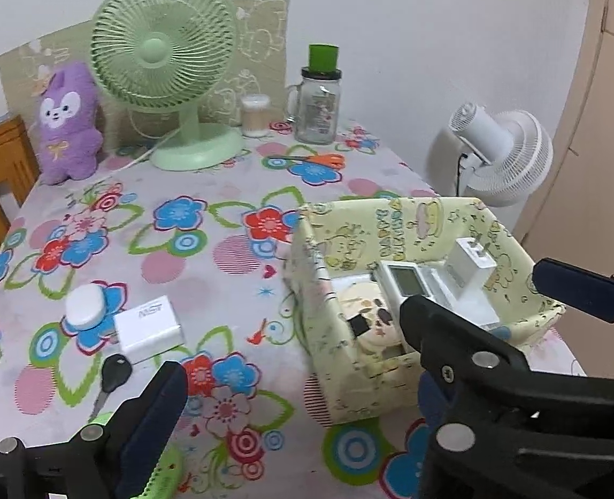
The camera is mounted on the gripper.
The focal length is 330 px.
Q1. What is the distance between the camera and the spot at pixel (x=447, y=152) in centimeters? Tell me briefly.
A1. About 90.4 cm from the camera.

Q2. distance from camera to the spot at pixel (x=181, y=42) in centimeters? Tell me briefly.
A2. Close to 33.3 cm.

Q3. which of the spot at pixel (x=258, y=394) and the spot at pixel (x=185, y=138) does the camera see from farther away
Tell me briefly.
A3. It would be the spot at pixel (x=185, y=138).

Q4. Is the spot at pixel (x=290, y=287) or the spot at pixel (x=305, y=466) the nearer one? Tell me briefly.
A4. The spot at pixel (x=305, y=466) is closest.

